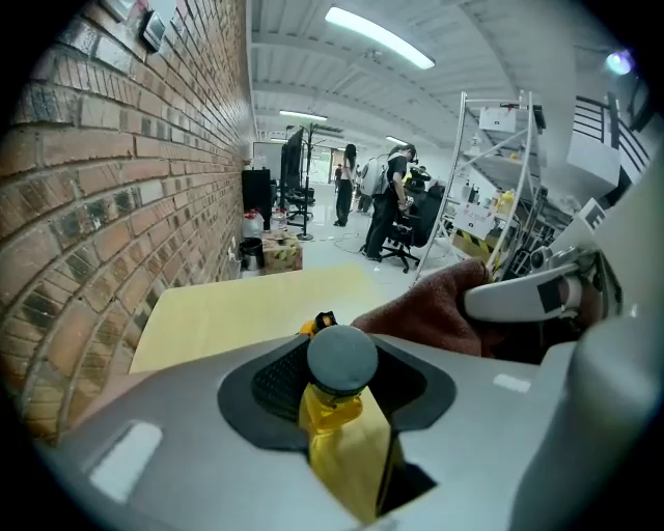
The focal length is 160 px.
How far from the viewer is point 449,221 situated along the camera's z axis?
1.850 m

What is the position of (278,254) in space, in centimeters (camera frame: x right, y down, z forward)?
(-53.8, -5.7, 147.2)

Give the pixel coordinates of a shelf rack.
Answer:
(498,177)

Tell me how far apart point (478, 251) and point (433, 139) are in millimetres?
4558

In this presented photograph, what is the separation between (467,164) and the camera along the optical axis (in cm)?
92.8

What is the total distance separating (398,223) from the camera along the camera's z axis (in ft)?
6.473

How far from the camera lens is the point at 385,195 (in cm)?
169.1

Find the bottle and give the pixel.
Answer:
(342, 420)

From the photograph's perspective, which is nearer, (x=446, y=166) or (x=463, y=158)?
(x=463, y=158)

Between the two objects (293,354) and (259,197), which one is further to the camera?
(259,197)

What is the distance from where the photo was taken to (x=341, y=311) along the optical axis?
34.3 cm

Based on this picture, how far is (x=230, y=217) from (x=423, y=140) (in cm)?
546.3

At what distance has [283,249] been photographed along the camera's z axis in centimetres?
148.5

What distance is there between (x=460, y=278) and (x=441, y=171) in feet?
18.097

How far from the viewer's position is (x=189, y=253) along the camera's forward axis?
1.603 ft

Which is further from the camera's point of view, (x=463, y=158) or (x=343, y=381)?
(x=463, y=158)

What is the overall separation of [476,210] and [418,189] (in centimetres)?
139.1

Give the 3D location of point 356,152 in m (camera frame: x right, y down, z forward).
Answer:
(0.409, -1.972, 2.528)

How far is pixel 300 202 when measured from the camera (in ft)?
9.841
